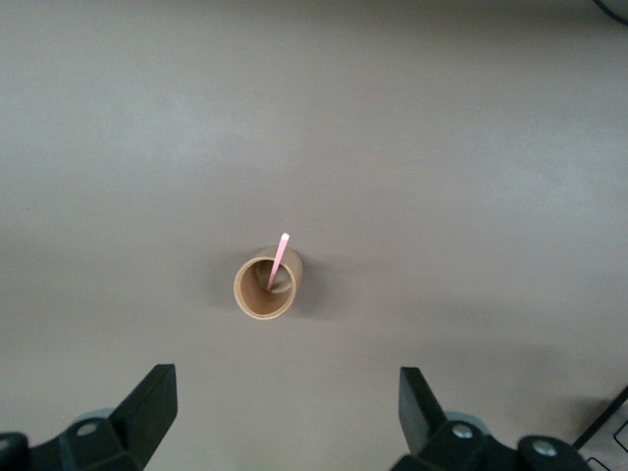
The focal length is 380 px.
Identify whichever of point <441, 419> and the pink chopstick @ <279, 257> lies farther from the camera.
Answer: the pink chopstick @ <279, 257>
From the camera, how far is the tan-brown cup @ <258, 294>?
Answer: approximately 55.4 cm
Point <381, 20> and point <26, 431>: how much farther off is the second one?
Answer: approximately 9.6 cm
